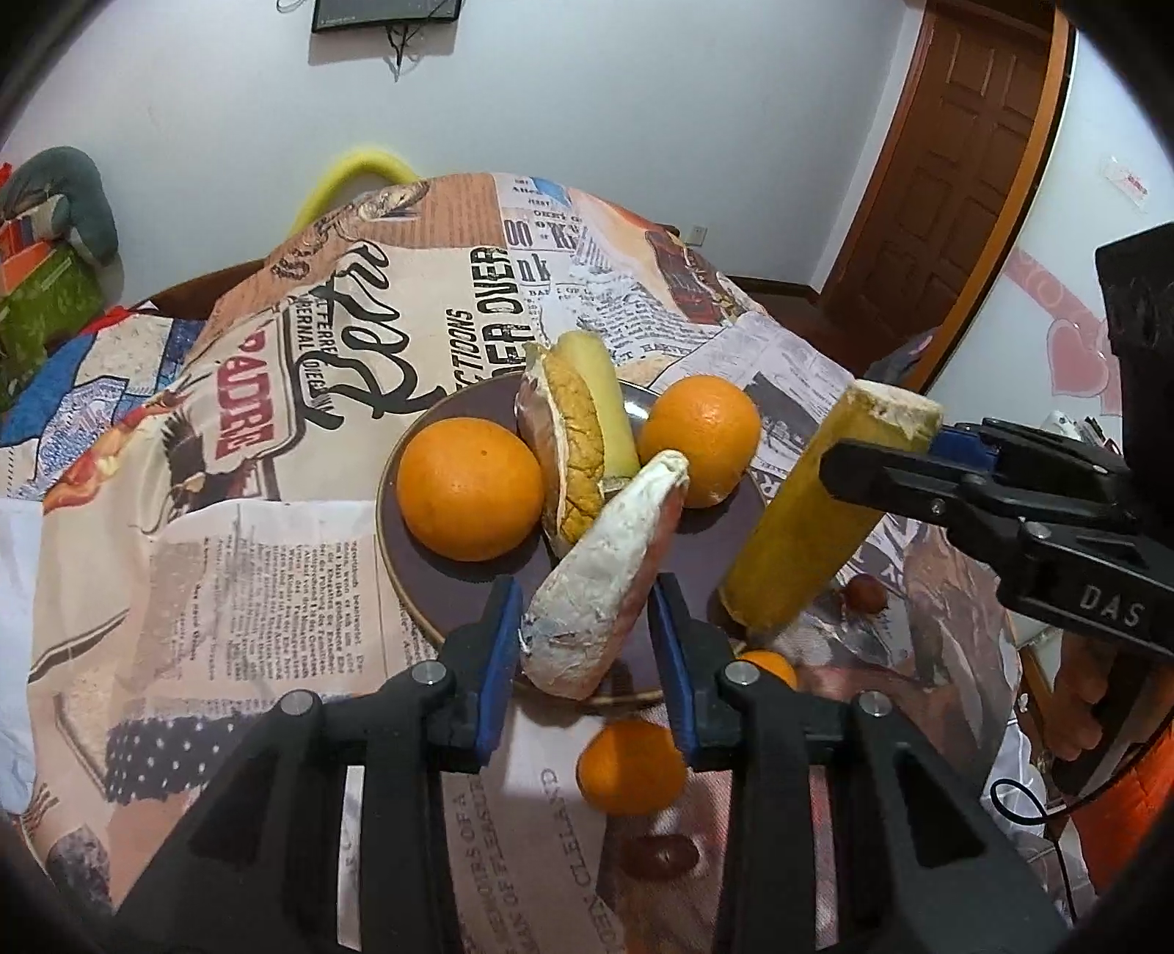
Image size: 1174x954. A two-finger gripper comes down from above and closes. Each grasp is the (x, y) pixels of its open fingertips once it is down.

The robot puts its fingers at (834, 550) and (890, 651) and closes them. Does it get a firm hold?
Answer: Yes

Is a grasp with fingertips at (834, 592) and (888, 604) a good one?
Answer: Yes

